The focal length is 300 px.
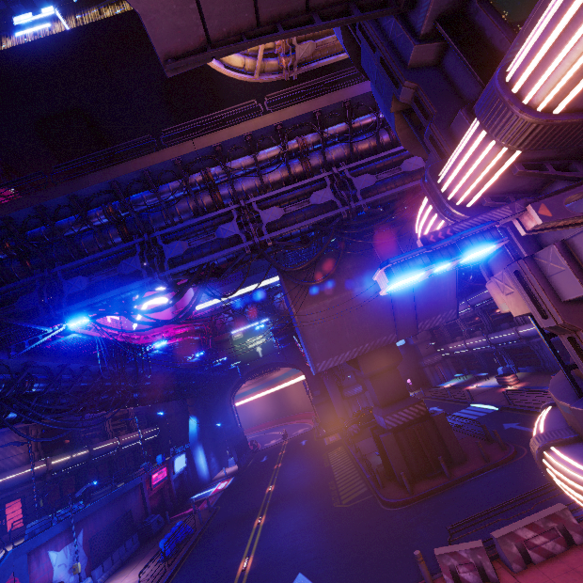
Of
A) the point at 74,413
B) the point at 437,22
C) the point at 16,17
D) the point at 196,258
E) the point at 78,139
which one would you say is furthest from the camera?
the point at 16,17

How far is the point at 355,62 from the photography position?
8486 mm

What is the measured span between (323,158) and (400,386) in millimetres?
14422

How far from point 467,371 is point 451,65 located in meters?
45.2

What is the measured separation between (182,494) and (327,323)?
32.1 m

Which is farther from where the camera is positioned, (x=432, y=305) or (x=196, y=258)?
(x=432, y=305)

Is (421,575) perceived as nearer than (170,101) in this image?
Yes

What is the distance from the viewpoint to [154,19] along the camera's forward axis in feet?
14.1

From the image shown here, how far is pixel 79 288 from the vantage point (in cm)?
1426

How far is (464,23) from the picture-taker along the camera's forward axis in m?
4.77

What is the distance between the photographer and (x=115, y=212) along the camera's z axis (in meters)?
14.5

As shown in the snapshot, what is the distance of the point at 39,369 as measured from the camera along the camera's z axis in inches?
564

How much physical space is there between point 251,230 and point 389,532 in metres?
15.3

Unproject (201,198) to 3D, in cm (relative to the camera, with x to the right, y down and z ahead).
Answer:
(-464, -479, 1555)

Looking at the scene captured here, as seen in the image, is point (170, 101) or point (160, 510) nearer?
point (160, 510)

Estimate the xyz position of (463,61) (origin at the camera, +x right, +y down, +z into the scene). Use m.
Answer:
(2.64, -3.54, 4.65)

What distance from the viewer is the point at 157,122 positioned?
2543 inches

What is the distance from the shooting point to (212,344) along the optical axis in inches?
1870

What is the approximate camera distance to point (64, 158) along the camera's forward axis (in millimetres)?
58606

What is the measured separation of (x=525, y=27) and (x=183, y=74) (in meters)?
70.3

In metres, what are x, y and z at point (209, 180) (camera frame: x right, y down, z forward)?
(-4.04, -5.48, 14.80)

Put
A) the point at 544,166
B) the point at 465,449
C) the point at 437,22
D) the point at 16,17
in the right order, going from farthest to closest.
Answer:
the point at 16,17 > the point at 465,449 > the point at 437,22 > the point at 544,166

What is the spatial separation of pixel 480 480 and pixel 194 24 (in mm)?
19958
